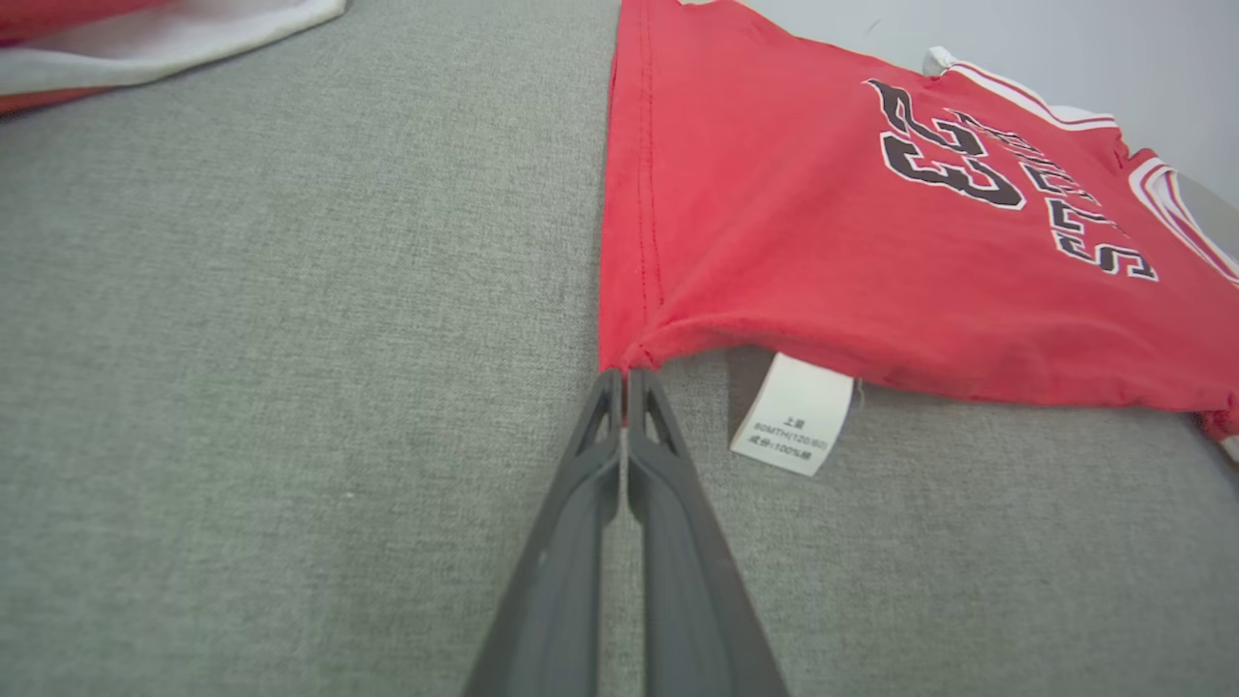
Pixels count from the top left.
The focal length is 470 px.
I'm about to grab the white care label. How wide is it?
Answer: 2.4 cm
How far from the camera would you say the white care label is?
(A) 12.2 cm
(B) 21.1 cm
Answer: A
